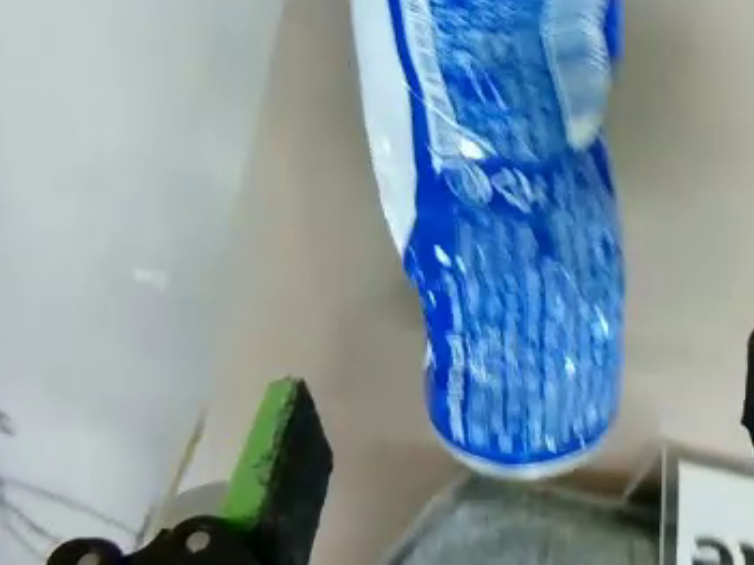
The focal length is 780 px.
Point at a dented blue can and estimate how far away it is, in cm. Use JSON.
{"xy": [499, 211], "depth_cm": 15.2}
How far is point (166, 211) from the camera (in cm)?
122.2
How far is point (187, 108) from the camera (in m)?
1.141
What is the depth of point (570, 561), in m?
0.217
